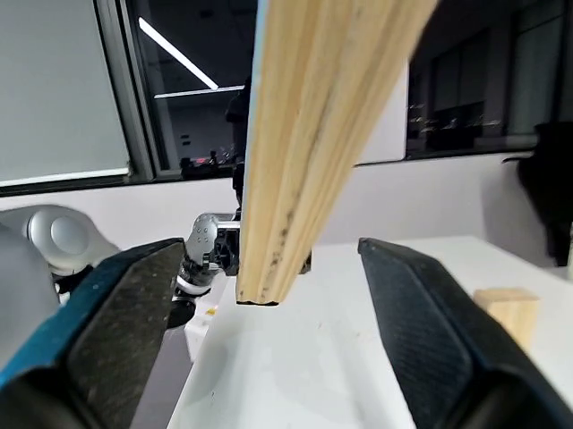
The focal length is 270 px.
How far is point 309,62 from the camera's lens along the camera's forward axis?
0.215 ft

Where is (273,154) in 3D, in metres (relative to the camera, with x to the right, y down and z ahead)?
(-0.003, -0.023, 0.083)

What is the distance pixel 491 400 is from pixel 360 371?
1.323ft

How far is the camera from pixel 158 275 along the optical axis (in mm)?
82

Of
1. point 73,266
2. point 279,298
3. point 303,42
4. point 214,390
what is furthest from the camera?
point 214,390

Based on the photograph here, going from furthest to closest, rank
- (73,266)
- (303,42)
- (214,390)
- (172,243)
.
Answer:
(214,390) → (73,266) → (172,243) → (303,42)

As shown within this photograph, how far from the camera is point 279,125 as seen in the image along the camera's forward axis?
3.02 inches

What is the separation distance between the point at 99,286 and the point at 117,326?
1.0 centimetres

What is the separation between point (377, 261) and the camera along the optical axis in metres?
0.089

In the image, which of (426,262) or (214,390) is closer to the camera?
(426,262)

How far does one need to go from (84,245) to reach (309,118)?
1.060 ft

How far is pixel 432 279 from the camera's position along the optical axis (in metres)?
0.066

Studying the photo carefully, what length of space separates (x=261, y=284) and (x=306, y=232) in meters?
0.042

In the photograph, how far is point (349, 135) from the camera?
0.257ft

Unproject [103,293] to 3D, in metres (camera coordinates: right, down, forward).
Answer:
(-0.040, 0.014, 0.062)

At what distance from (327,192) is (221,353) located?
0.456 m

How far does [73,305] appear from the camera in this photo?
59mm

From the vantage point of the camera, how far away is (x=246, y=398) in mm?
382

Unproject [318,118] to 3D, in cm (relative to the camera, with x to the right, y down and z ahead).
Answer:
(1.0, -3.1, 7.5)

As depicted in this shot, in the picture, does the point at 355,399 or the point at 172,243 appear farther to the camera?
the point at 355,399

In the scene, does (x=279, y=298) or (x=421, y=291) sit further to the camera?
(x=279, y=298)

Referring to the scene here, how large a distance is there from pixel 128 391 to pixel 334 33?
0.098 meters

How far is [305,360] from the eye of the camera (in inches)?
17.06
